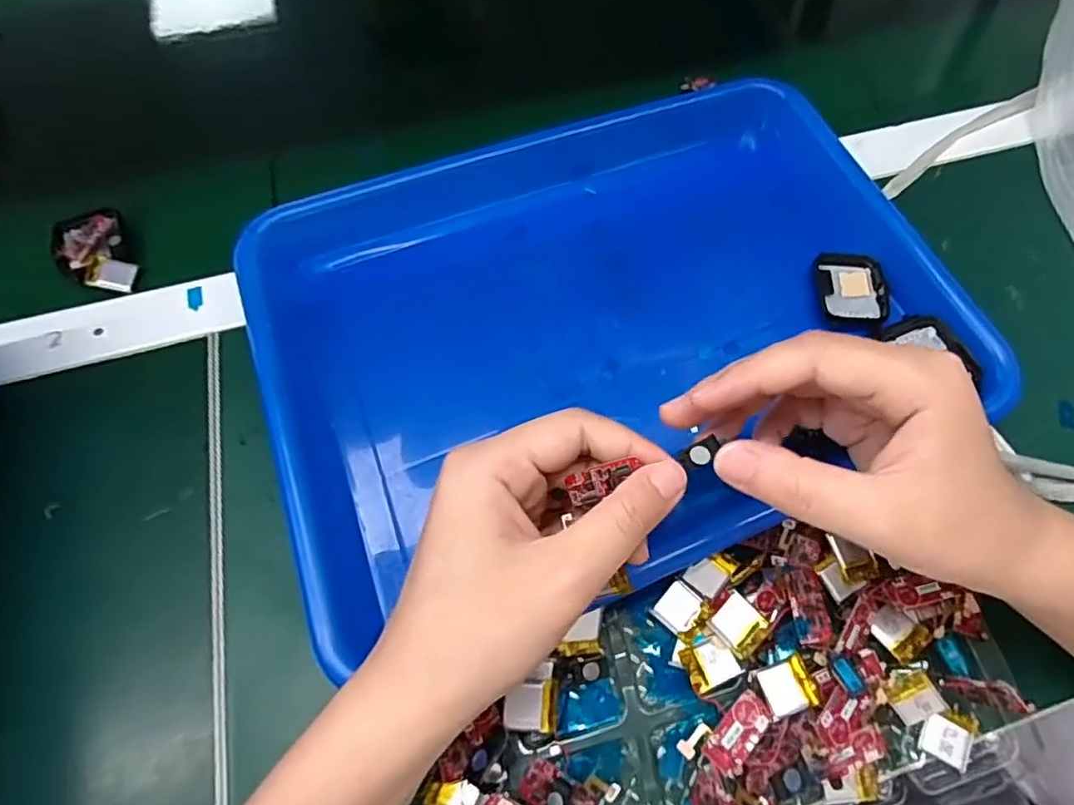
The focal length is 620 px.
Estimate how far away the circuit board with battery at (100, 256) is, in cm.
35.3
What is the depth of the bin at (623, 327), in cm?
32.5
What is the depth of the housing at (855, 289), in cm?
33.4
